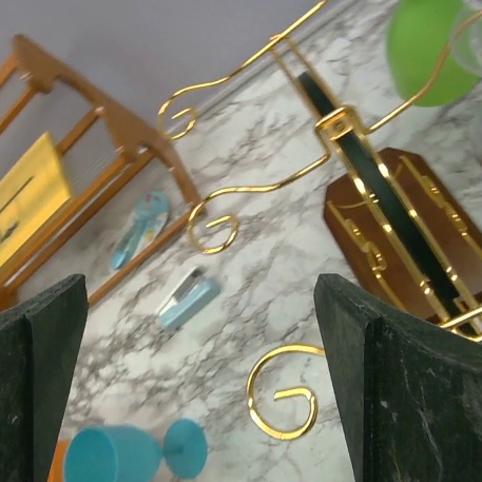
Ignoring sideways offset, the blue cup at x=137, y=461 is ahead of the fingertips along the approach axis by 0.4 in.
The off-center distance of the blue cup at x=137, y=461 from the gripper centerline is 3.2 in to the left.
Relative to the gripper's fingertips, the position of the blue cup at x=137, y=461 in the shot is lower.
